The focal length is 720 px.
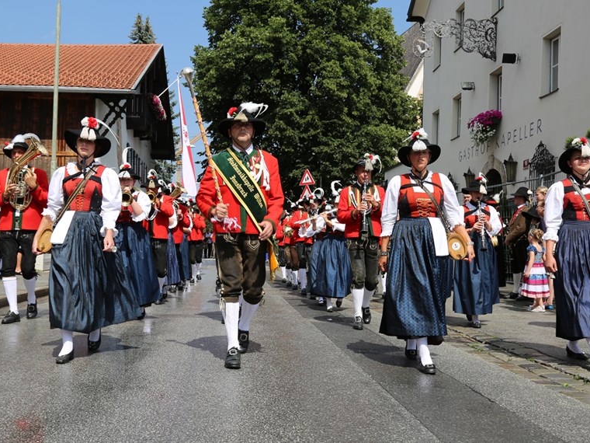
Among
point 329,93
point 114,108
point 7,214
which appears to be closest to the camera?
point 7,214

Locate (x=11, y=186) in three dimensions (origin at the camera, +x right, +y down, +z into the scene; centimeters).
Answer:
(-345, -42, 870)

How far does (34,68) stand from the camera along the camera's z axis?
26.6 metres

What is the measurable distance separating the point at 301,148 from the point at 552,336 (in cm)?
2249

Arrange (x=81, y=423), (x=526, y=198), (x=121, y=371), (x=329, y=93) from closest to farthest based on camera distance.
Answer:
(x=81, y=423) → (x=121, y=371) → (x=526, y=198) → (x=329, y=93)

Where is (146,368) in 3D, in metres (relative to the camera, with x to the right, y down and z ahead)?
(-1.20, 1.18, 5.78)

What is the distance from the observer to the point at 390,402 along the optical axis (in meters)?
4.76

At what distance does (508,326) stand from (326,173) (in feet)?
70.0

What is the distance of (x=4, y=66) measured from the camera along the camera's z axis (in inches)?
1053

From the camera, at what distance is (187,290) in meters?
15.9

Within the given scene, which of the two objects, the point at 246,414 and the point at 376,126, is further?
the point at 376,126

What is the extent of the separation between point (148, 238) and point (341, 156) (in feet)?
67.8

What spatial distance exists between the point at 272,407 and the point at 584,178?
3952mm

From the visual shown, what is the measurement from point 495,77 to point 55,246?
679 inches

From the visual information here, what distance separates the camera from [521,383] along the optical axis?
571cm

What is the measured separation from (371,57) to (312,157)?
5.84m

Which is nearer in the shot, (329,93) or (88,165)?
(88,165)

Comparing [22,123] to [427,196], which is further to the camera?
[22,123]

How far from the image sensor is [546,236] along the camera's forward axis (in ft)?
22.1

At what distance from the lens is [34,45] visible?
31821 millimetres

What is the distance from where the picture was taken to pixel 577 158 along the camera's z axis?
6.81 m

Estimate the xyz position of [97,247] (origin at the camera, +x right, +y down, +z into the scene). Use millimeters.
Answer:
(-1781, 234, 6461)

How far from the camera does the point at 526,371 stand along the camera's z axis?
20.7 feet
